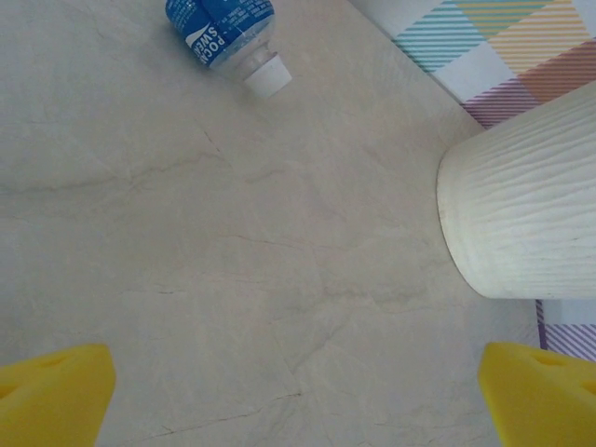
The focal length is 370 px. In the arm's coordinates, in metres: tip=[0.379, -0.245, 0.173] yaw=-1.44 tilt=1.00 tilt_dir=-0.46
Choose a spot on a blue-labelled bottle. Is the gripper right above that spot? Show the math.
Blue-labelled bottle: at (222, 29)
Spot straight below the gripper: (117, 354)
Offset right in the picture ≈ 0.021 m
Offset up in the picture ≈ 0.200 m
Picture right, in the arm's axes = (cos(yaw), sin(yaw)) = (cos(-1.44), sin(-1.44)) = (0.130, -0.991)
Picture up, in the arm's axes = (-sin(yaw), cos(yaw)) = (0.991, 0.130)
Move = offset right × picture right + offset up × picture up = 0.021 × (0.130, -0.991) + 0.200 × (0.991, 0.130) = (0.201, 0.005) m
New position = tip + move = (0.379, -0.245) + (0.201, 0.005) = (0.580, -0.240) m
Distance to move = √(0.201² + 0.005²) = 0.201 m
Lined up (within 0.02 m)? 0.201 ≥ 0.02, so no
